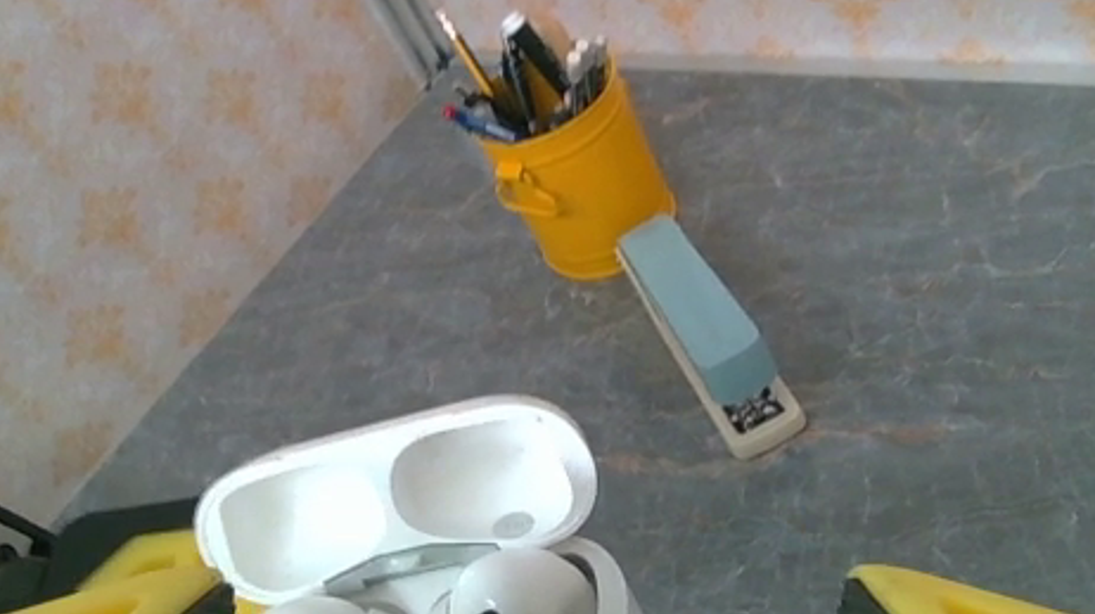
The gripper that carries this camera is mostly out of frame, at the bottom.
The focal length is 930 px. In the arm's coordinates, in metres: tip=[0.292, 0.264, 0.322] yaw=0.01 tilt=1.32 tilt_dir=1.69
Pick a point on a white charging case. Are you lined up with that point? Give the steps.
White charging case: pixel (456, 482)
Going straight down, the gripper lands: below the picture
Gap right in the picture ≈ -0.021 m
Gap up in the picture ≈ 0.032 m
Picture right, in the arm's axes = (cos(yaw), sin(yaw)) = (cos(0.01), sin(0.01)) = (1.000, 0.010)
Picture up, in the arm's axes = (-sin(yaw), cos(yaw)) = (-0.010, 1.000)
Move = gap right · picture right + gap up · picture up = -0.021 · (1.000, 0.010) + 0.032 · (-0.010, 1.000) = (-0.021, 0.032) m
New position = tip + move = (0.292, 0.264) + (-0.021, 0.032) = (0.271, 0.296) m
Distance to move = √((-0.021)² + 0.032²) = 0.038 m
Lined up (within 0.02 m)? 0.038 ≥ 0.02, so no
